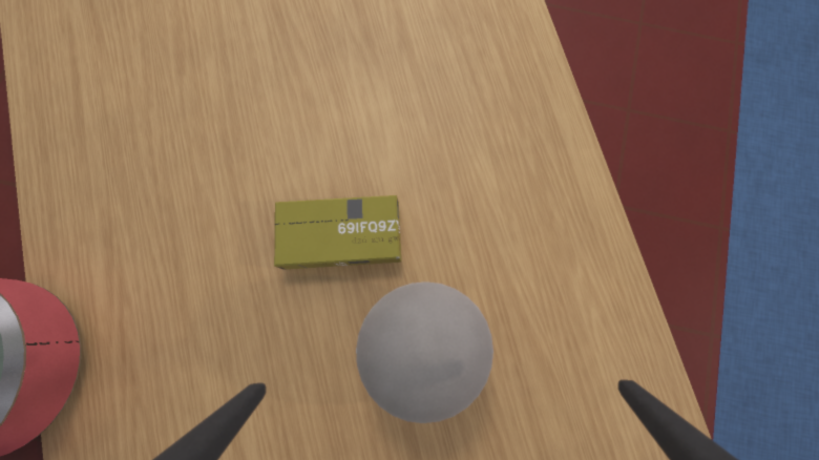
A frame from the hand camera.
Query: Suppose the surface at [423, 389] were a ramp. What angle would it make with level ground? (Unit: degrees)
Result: Roughly 23°.
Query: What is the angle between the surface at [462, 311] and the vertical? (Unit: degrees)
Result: Roughly 40°.
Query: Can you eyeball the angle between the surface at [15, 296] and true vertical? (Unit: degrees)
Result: Roughly 0°.
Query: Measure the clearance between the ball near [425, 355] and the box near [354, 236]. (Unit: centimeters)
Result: Roughly 1.9cm.
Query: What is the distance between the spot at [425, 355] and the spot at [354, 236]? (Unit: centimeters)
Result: Roughly 8.0cm.
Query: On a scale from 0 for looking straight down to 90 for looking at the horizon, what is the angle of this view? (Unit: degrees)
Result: Roughly 14°.
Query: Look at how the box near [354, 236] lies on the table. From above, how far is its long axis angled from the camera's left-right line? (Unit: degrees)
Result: Roughly 3°.
